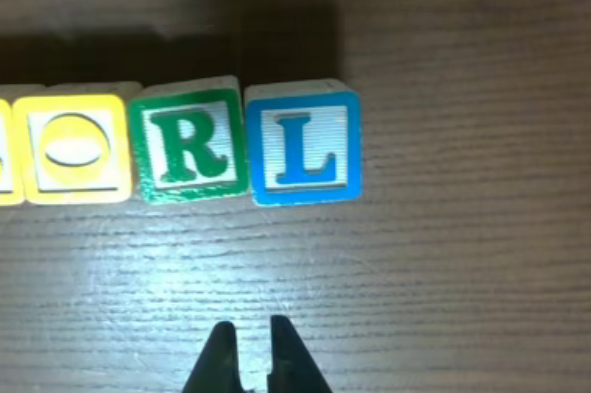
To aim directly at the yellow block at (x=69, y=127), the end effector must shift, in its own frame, up.
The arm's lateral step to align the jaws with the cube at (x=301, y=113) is 1.6 cm right.
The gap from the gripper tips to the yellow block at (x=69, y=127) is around 7.7 cm.
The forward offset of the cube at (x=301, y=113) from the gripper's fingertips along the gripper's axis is 5.7 cm.
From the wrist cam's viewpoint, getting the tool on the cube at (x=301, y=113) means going up.
